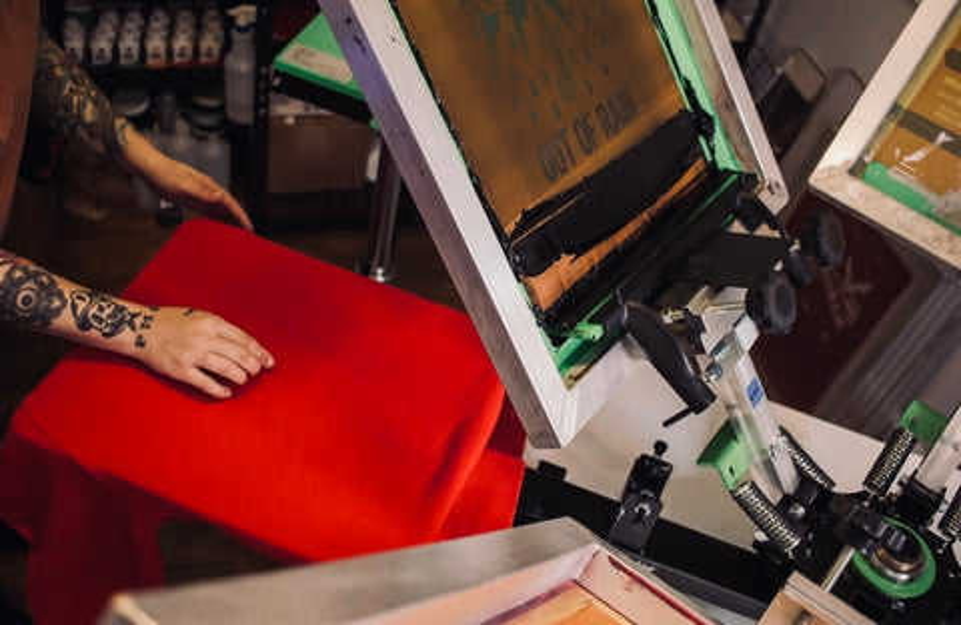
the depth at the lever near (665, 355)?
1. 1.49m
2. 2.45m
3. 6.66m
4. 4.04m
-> 1.
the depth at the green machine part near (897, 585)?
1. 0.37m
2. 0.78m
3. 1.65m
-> 3.
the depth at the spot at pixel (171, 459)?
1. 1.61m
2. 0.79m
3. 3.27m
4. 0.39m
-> 1.
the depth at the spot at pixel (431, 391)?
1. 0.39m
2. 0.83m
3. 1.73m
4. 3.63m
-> 3.
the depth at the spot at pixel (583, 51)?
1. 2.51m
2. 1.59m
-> 2.
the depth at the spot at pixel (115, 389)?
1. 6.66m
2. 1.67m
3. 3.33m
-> 2.
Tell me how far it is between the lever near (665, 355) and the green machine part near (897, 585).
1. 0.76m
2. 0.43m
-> 2.
